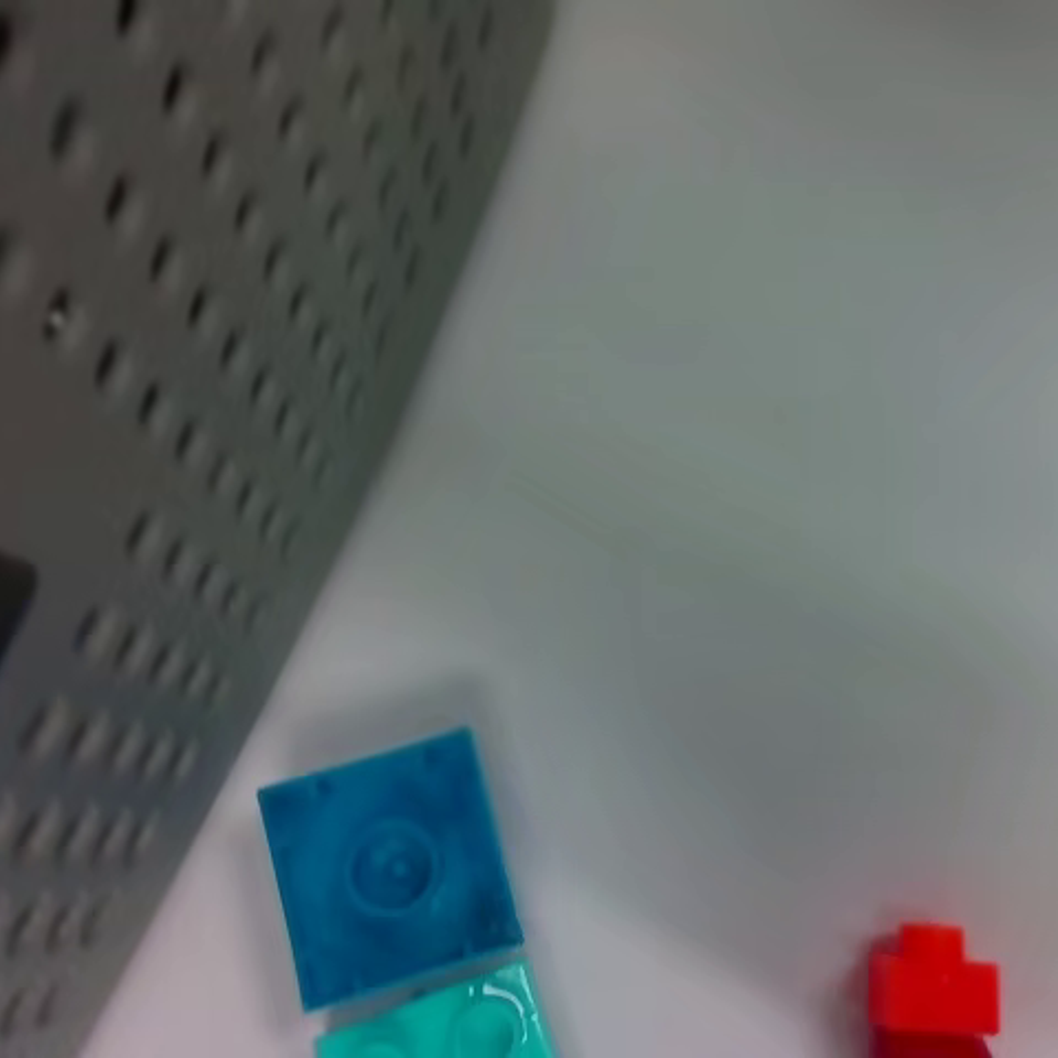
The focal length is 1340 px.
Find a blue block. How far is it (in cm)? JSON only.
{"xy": [384, 847], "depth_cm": 19.6}
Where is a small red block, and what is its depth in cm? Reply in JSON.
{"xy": [924, 986], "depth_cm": 19.0}
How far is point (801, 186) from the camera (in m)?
0.227
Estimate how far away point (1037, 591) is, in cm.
21.4
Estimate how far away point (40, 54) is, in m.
0.089
